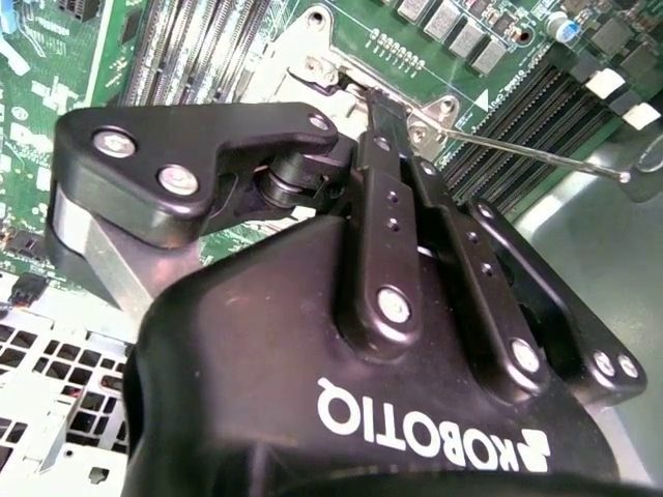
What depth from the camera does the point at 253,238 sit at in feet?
0.625

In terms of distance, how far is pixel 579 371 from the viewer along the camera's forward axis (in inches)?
3.11

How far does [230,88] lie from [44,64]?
0.066 meters

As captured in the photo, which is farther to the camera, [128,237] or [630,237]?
[630,237]

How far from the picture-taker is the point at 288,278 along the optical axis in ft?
0.216

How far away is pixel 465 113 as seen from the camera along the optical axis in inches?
6.02

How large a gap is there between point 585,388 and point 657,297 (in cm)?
7.3

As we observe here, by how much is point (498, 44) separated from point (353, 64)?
0.157 feet

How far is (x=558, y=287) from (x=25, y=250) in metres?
0.219

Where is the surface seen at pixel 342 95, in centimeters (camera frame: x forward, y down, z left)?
(14.4, -5.3, -0.4)

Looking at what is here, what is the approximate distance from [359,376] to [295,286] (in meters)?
0.017

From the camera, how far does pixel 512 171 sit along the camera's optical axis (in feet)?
0.548

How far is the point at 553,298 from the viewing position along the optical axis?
9.2 centimetres

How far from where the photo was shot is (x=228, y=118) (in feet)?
0.291

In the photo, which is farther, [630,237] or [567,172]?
[567,172]

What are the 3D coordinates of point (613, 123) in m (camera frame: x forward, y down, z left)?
(0.155, -0.047, -0.107)

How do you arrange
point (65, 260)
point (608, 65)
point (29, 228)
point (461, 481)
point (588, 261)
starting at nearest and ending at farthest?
point (461, 481)
point (65, 260)
point (608, 65)
point (588, 261)
point (29, 228)

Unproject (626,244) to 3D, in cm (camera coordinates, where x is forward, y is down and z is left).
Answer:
(14.3, -0.1, -10.4)

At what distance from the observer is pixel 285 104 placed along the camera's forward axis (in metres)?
0.106

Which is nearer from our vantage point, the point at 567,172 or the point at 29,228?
the point at 567,172

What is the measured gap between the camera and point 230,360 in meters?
0.051

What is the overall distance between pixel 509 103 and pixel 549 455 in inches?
4.95

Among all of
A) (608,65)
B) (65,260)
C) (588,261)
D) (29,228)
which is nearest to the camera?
(65,260)
